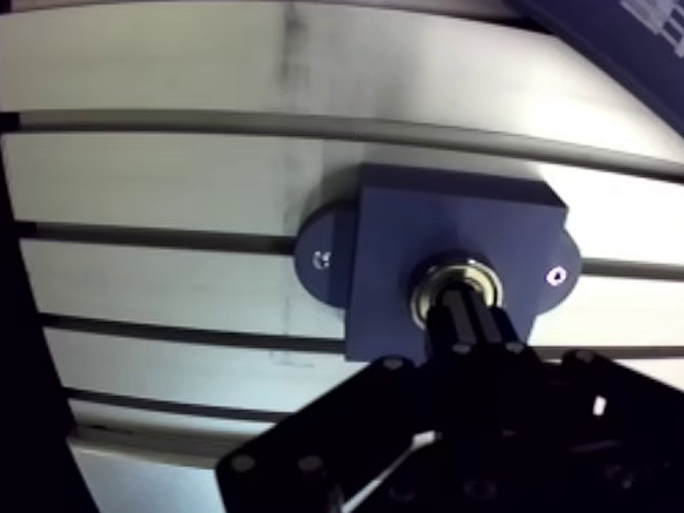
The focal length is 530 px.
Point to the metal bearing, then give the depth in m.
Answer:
(439, 279), 0.183 m

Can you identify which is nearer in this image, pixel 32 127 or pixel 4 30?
pixel 4 30

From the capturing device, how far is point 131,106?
0.595 ft

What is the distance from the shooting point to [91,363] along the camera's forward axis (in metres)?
0.245

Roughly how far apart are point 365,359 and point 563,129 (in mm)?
120

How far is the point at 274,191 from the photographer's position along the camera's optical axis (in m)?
0.200

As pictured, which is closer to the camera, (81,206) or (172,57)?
(172,57)

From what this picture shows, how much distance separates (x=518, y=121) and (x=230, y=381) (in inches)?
6.90

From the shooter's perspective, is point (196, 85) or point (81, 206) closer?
point (196, 85)

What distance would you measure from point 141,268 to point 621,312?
22.4cm

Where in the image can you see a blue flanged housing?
[388, 252]

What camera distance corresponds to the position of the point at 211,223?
0.675ft

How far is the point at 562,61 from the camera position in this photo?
0.567 feet

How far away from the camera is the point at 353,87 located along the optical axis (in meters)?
0.179

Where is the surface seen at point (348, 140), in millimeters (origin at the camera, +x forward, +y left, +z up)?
(190, -2, 42)

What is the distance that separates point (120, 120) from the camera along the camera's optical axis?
0.623ft

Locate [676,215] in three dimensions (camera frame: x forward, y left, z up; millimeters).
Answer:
(203, -150, 19)

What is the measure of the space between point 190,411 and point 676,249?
0.257 metres

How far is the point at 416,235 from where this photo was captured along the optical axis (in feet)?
0.596
